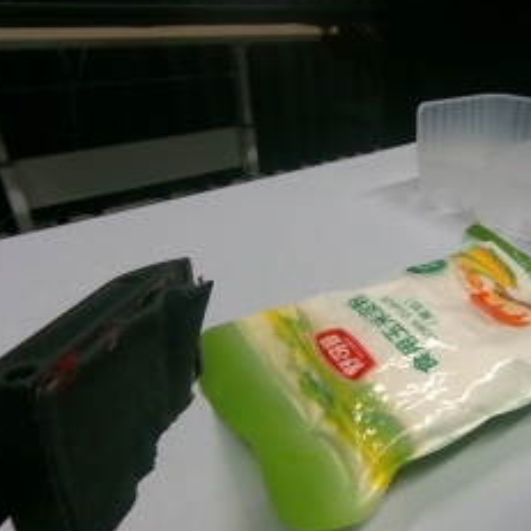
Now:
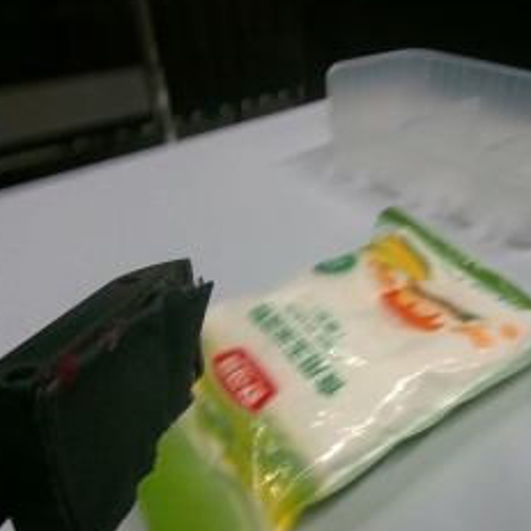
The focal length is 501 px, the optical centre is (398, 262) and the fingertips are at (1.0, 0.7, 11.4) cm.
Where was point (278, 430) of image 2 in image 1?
[376, 397]
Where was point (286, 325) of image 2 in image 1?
[383, 311]
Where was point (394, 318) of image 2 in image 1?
[484, 314]
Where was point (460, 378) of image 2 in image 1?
out of view
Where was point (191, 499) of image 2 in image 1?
[296, 451]
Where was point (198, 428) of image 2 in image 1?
[302, 393]
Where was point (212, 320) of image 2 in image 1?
[314, 306]
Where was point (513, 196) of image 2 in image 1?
out of view
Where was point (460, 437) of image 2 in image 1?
out of view
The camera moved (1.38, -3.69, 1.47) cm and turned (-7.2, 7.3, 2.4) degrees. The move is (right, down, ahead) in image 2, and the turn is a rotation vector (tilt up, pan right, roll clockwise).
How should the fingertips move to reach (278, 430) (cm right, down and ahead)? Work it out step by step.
Same point in image 1: (376, 397)
Lens distortion: small
With the camera's turn undone = (376, 397) rotated by (7.2, -7.3, -2.4) degrees = (317, 335)
Disparity in y = 335 − 430 = -95 px
Pixels from centre = 335 − 262 = 73 px
Depth = (focal length × move down − pixels from centre × move ahead) / disparity = (501 × (-3.69) − 73 × 1.47) / (-95) = (-1848.69 − 107.31) / (-95) = -1956 / (-95) = 20.6 cm
Right of the camera = (x − centre x) × depth / focal length = (278 − 398) × 20.6 / 501 = -4.9 cm
Down from the camera = (y − centre y) × depth / focal length = (430 − 262) × 20.6 / 501 = 6.9 cm
From the fingertips = (right, down, depth) − fingertips = (-4.9, 6.9, 20.6) − (1.0, 0.7, 11.4) = (-5.9, 6.2, 9.2) cm
Between the fingers? no
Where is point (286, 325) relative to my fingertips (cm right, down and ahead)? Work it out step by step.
Same point in image 1: (383, 311)
Lens distortion: small
With the camera's turn undone = (383, 311) rotated by (7.2, -7.3, -2.4) degrees = (319, 250)
Disparity in y = 250 − 325 = -75 px
Pixels from centre = 250 − 262 = -12 px
Depth = (focal length × move down − pixels from centre × move ahead) / disparity = (501 × (-3.69) − (-12) × 1.47) / (-75) = (-1848.69 − (-17.64)) / (-75) = -1831.05 / (-75) = 24.4 cm
Right of the camera = (x − centre x) × depth / focal length = (286 − 398) × 24.4 / 501 = -5.5 cm
Down from the camera = (y − centre y) × depth / focal length = (325 − 262) × 24.4 / 501 = 3.1 cm
From the fingertips = (right, down, depth) − fingertips = (-5.5, 3.1, 24.4) − (1.0, 0.7, 11.4) = (-6.5, 2.4, 13.0) cm
Between the fingers? no
